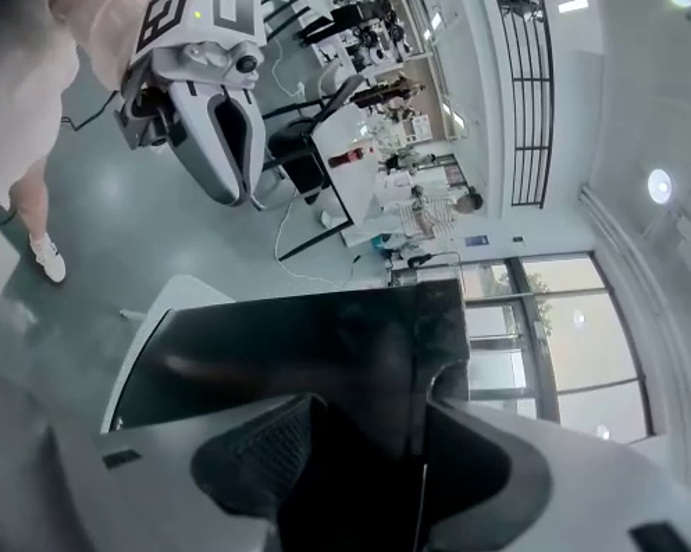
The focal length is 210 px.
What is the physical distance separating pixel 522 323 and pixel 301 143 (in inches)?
155.37

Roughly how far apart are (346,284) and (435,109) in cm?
763.1

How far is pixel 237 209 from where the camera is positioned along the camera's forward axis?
1447mm

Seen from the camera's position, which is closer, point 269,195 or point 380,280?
point 269,195

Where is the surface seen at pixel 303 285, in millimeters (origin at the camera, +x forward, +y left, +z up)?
(2076, 414, -94)

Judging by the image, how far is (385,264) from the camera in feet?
15.45

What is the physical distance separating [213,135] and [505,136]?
4.40 meters

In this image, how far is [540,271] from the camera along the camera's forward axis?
3124 millimetres

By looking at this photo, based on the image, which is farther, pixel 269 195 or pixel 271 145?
pixel 269 195

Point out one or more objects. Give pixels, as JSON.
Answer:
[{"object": "dark door panel", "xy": [298, 346]}]

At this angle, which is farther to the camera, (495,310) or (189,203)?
(495,310)

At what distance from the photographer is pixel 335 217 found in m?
2.72

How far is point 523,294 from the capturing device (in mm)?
2983

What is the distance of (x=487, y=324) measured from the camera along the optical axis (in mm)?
3088

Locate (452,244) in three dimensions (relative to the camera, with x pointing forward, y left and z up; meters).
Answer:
(4.118, -2.255, 0.716)

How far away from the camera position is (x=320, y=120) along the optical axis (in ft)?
3.44

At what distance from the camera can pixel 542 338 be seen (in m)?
2.42

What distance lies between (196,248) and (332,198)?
1.97 meters
